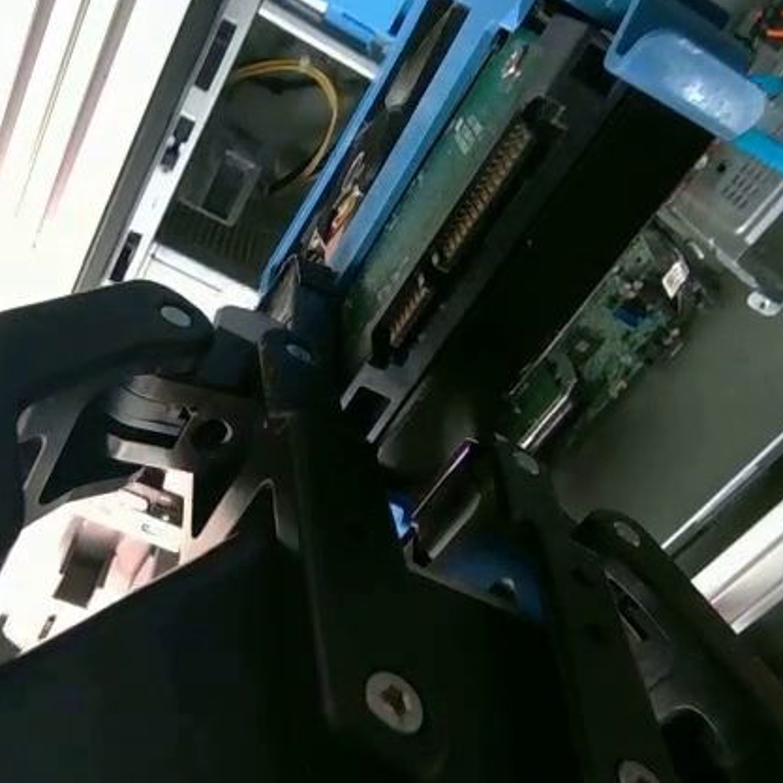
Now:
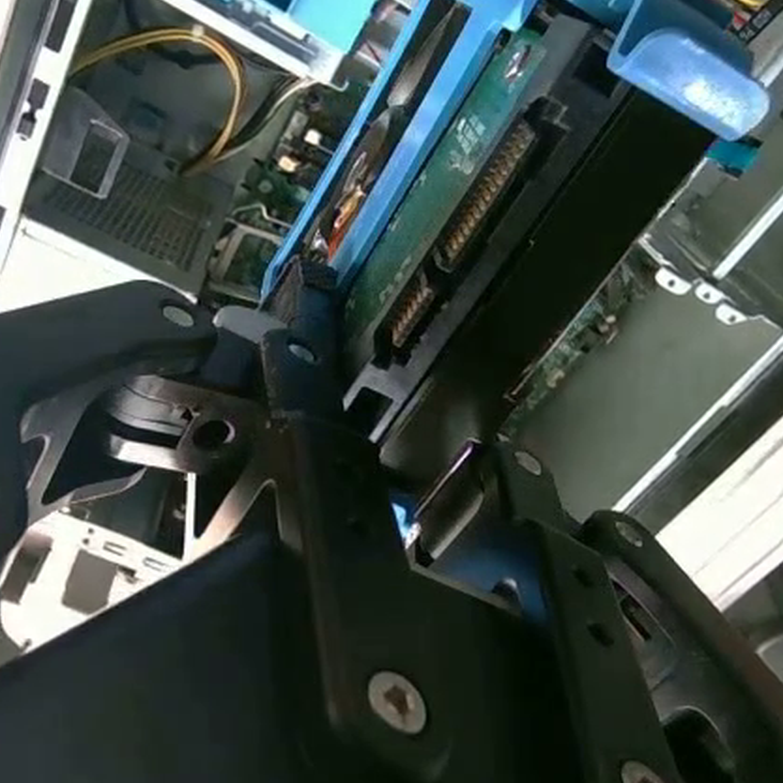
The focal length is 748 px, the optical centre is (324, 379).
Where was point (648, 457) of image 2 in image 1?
[722, 470]
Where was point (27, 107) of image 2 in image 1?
[171, 142]
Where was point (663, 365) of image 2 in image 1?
[731, 379]
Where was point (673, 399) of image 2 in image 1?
[744, 411]
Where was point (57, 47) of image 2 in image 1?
[205, 86]
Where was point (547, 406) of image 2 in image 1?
[607, 417]
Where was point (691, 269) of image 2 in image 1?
[777, 291]
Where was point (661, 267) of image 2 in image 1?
[753, 290]
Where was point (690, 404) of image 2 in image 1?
[763, 417]
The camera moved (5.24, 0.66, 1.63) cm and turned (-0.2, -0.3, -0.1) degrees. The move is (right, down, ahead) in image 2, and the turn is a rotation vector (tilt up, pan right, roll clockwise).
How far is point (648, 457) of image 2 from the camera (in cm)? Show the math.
Match in image 1: (722, 470)
Lens distortion: small
With the camera's turn undone = (722, 470) rotated by (0.2, 0.3, 0.1) degrees = (727, 468)
Disparity in x = 727 - 648 = 79 px
Pixels from centre = 727 - 324 = 403 px
Depth = (focal length * move right - pixels from centre * move ahead) / disparity = (748 * 5.24 - 403 * 1.63) / 79 = (3919.52 - 656.89) / 79 = 3262.63 / 79 = 41.3 cm
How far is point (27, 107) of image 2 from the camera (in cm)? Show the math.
Match in image 1: (171, 142)
Lens distortion: small
With the camera's turn undone = (171, 142) rotated by (0.2, 0.3, 0.1) degrees = (175, 139)
Disparity in x = 175 - 27 = 148 px
Pixels from centre = 175 - 324 = -149 px
Depth = (focal length * move right - pixels from centre * move ahead) / disparity = (748 * 5.24 - (-149) * 1.63) / 148 = (3919.52 - (-242.87)) / 148 = 4162.39 / 148 = 28.1 cm
